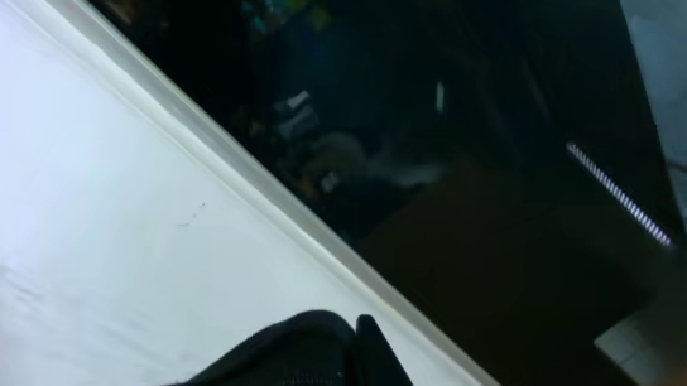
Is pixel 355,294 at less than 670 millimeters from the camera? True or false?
true
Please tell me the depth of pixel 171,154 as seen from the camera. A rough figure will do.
Pixel 171,154 sits about 369 millimeters away.
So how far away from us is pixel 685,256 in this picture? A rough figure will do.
765 millimeters from the camera.
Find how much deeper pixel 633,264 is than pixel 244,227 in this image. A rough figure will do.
I'd say 310 millimeters.
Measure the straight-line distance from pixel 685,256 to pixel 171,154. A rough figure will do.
Straight line: 897 millimeters.
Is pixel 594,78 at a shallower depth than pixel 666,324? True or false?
true
